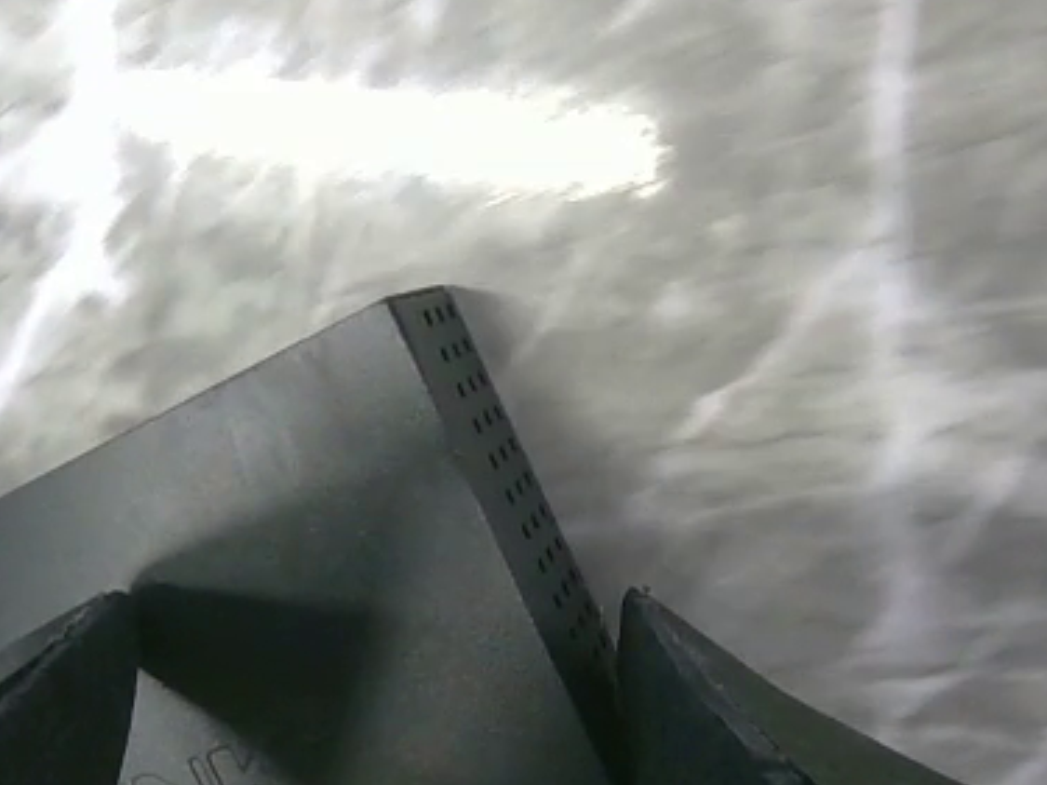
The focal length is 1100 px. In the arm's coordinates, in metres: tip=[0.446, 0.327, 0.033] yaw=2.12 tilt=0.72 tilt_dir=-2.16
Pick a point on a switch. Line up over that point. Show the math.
Switch: at (308, 750)
Where the gripper would land: (369, 624)
Gap right in the image ≈ -0.006 m
Gap up in the image ≈ -0.015 m
Image right, in the arm's axes = (cos(yaw), sin(yaw)) = (cos(2.12), sin(2.12)) = (-0.522, 0.853)
Image up, in the arm's axes = (-sin(yaw), cos(yaw)) = (-0.853, -0.522)
Move = gap right × image right + gap up × image up = -0.006 × (-0.522, 0.853) + (-0.015) × (-0.853, -0.522) = (0.016, 0.003) m
Goal = tip + move = (0.446, 0.327) + (0.016, 0.003) = (0.462, 0.330) m
Length of the move = √(0.016² + 0.003²) = 0.016 m
Already lined up (within 0.02 m)? 0.016 < 0.02, so yes
